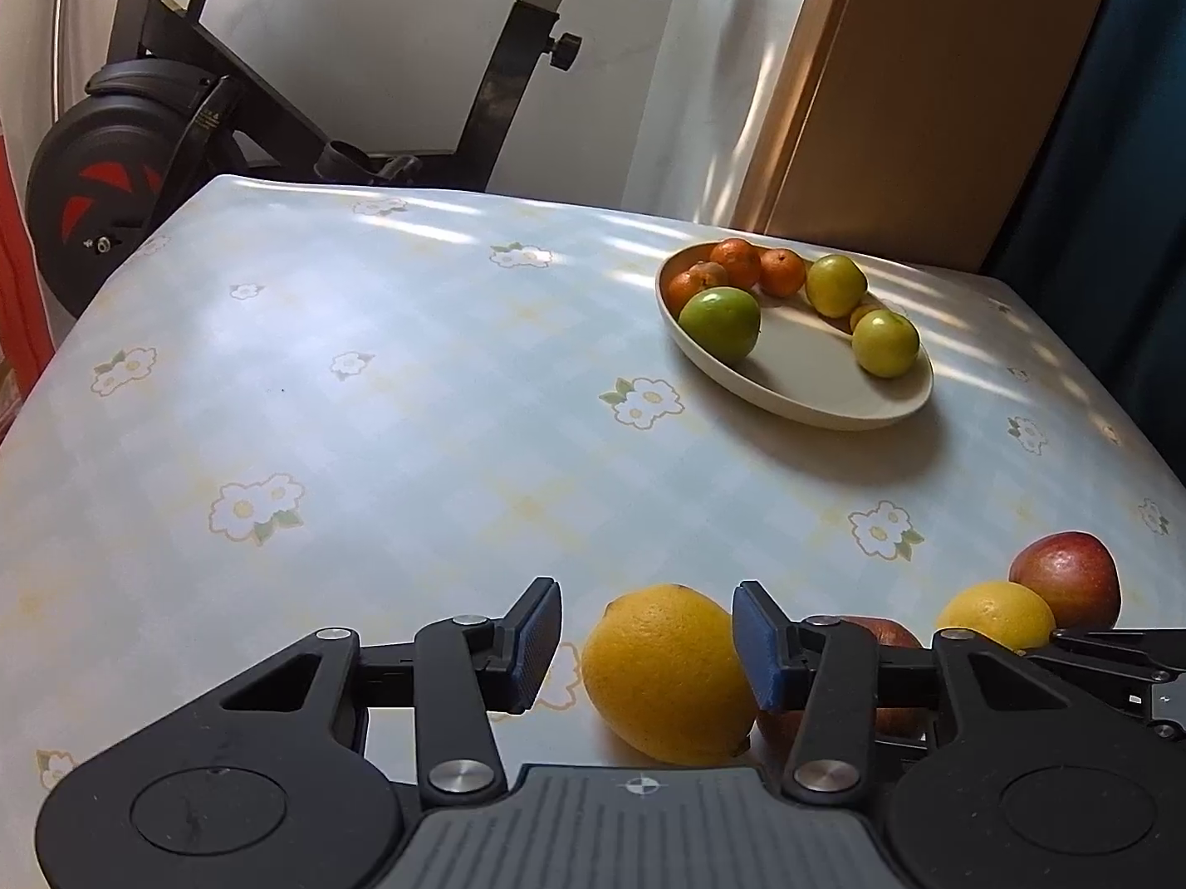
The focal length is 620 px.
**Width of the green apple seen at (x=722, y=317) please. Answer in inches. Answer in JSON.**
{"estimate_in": 1.8}

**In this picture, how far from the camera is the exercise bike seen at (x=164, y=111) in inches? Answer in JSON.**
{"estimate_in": 22.5}

